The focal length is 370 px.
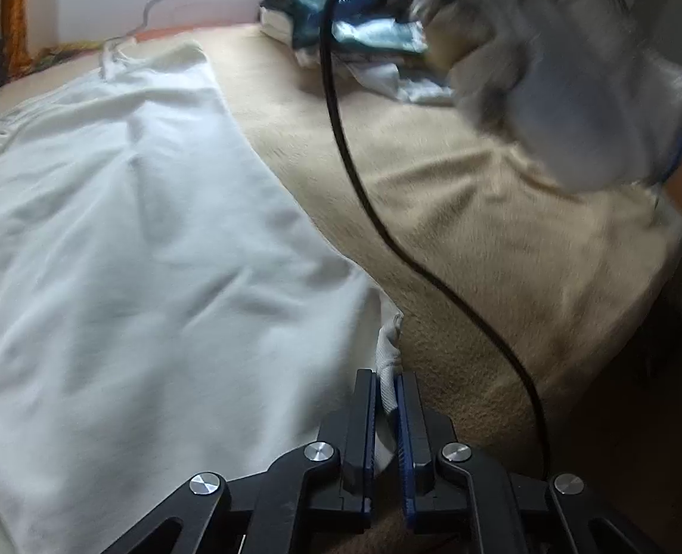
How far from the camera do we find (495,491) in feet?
0.197

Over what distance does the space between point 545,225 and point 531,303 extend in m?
0.086

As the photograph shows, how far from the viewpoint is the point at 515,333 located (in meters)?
0.166

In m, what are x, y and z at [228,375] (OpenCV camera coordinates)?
(-0.042, 0.036, 0.127)

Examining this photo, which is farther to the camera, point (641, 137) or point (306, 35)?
point (306, 35)

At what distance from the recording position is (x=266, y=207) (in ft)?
0.611

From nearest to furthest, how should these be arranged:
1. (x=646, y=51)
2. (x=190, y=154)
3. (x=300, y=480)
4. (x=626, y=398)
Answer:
(x=300, y=480) < (x=646, y=51) < (x=190, y=154) < (x=626, y=398)

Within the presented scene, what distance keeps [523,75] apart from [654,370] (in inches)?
34.45

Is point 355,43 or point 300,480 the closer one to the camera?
point 300,480

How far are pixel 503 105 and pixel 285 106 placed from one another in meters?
0.185

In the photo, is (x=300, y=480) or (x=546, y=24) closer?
(x=300, y=480)

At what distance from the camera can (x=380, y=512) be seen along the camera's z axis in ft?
0.349

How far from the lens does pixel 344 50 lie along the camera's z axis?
29.2 centimetres

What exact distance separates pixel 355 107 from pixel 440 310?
20.5 cm

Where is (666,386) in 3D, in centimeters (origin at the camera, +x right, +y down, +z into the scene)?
(77.3, 26.6, 58.6)

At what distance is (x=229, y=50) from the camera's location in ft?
1.138

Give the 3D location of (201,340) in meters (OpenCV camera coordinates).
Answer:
(-0.055, 0.024, 0.134)

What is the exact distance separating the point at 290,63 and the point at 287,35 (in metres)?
0.060

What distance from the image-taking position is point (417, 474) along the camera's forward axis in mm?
70

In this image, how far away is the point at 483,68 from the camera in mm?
132

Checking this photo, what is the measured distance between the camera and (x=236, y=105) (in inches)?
10.27

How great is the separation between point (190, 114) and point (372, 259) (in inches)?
6.83

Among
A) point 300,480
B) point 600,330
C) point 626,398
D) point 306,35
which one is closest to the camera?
point 300,480
